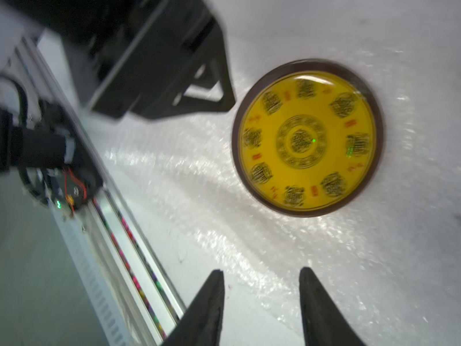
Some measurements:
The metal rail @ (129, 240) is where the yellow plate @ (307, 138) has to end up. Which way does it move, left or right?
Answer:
left
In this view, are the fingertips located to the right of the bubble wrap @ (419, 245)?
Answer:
no
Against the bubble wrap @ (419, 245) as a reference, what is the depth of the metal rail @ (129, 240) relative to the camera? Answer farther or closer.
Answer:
farther
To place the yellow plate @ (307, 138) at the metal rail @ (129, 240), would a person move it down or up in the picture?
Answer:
down
